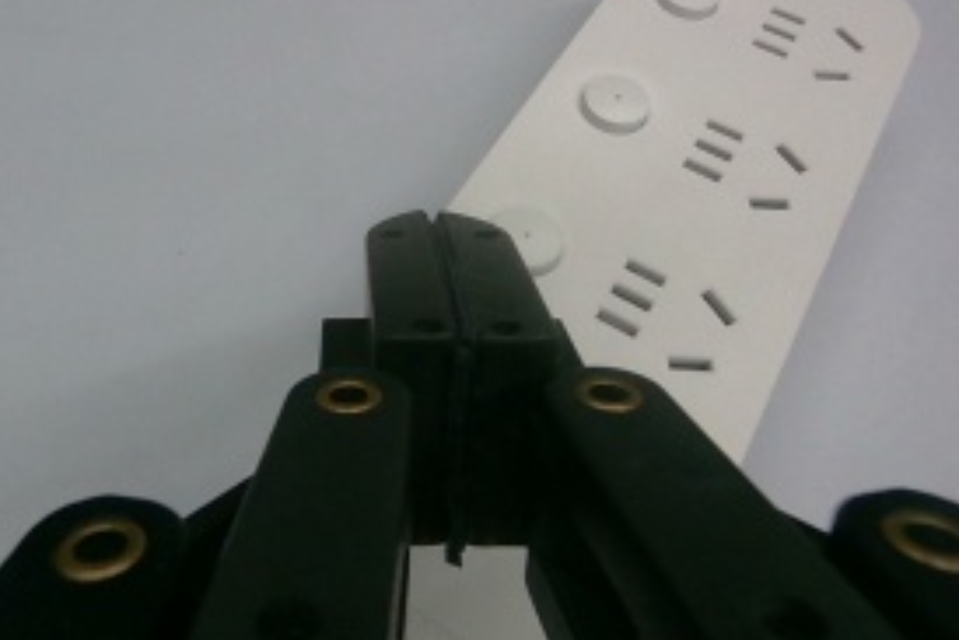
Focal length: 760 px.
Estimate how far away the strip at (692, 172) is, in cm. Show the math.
Real size ≈ 6.9 cm
Edges: (525, 102), (838, 234)
Size in the image = √((838 − 525)² + (234 − 102)²) = 340 px
Depth = focal length × real size / size in the image = 760 × 6.9 / 340 = 15.4 cm
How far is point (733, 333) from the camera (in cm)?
13.7
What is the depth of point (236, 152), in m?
0.200
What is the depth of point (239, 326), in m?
0.173
